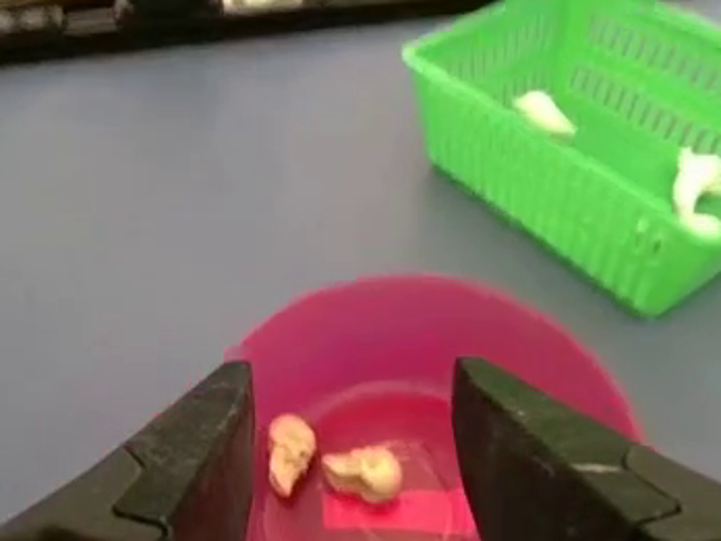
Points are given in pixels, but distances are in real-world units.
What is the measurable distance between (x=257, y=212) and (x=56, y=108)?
16.0cm

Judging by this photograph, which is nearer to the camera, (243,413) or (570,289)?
(243,413)

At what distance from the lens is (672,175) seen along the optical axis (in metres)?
0.32

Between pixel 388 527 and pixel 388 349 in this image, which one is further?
pixel 388 349

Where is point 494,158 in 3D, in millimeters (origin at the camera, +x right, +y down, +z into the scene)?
(54, -46, 284)

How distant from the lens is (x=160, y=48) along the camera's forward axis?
423 mm

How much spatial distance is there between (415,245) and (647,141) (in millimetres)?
127

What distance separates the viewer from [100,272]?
0.29 metres

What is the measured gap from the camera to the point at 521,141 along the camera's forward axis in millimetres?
262

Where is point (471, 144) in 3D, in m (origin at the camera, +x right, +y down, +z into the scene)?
(0.045, -0.053, 0.291)

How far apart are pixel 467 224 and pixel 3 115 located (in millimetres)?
275

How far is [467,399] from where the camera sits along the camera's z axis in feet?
0.33

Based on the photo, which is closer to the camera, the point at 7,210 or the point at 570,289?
the point at 570,289

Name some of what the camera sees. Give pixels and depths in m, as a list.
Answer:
- green tray (601, 226): 0.252 m
- pink bowl (570, 382): 0.202 m

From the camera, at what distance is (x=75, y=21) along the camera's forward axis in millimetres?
416

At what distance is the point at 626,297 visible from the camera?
10.42 inches

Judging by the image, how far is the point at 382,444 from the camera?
0.22 meters
